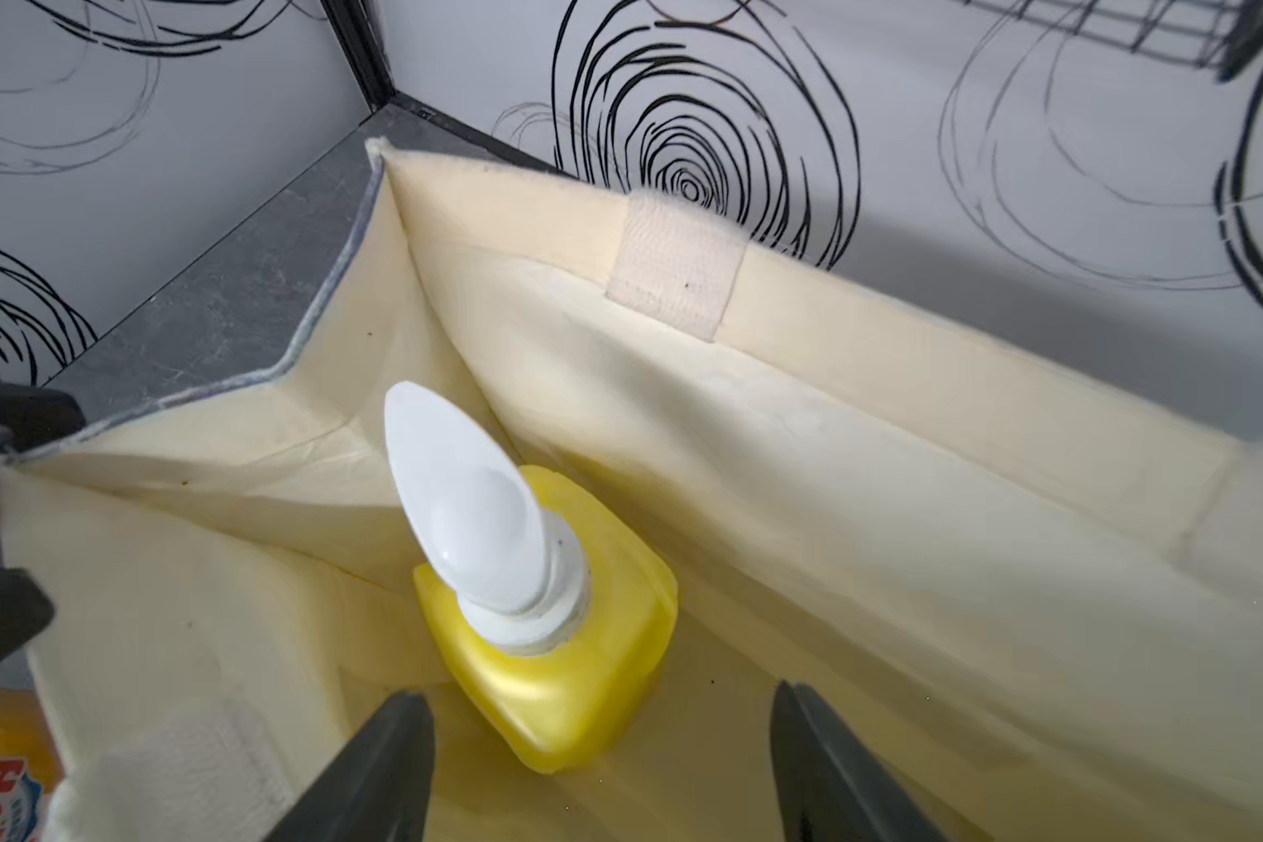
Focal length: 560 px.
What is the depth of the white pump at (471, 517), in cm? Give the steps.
Actual size ≈ 2.4 cm
Edge pixels: (422, 549), (525, 483)
Apparent size = sqrt((525 - 422)^2 + (549 - 483)^2) = 122 px
Depth = focal length * actual size / apparent size = 560 * 2.4 / 122 = 11.0 cm
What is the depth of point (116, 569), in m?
0.14
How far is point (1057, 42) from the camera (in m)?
0.29
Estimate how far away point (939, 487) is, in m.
0.15
